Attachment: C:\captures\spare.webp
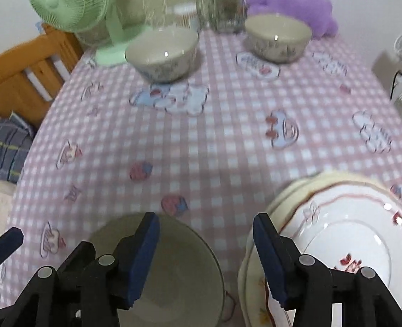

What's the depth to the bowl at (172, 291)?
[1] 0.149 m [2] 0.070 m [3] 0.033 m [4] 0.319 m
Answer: 1
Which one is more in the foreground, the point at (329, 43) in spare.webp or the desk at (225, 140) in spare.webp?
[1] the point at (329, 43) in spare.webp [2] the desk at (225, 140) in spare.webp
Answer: 2
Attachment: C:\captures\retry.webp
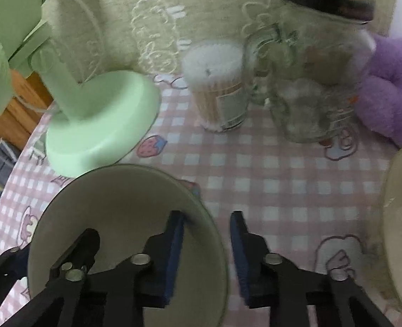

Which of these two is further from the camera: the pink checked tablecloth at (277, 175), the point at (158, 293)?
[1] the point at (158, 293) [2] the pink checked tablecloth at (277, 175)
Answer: 2
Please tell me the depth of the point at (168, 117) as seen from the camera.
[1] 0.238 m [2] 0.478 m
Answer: 1
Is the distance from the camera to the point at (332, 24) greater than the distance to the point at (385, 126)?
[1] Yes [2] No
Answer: 2
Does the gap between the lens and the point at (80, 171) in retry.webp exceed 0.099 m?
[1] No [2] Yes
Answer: 2
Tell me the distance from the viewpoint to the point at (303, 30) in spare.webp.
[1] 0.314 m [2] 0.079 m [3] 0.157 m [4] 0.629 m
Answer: 1
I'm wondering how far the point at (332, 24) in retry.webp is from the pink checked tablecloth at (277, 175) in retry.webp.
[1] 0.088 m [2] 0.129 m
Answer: 2
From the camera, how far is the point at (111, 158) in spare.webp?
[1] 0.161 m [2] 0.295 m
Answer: 2
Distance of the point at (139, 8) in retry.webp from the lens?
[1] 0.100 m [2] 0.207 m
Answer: 2
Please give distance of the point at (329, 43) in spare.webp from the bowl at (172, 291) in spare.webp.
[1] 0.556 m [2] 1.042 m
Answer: 1
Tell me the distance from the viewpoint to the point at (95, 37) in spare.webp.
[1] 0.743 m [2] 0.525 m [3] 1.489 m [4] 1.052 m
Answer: 2
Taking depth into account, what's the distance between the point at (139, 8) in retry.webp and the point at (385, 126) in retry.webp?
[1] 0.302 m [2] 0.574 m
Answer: 1
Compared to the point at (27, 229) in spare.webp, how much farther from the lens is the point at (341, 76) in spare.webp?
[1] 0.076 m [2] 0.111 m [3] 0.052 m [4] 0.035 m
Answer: 1
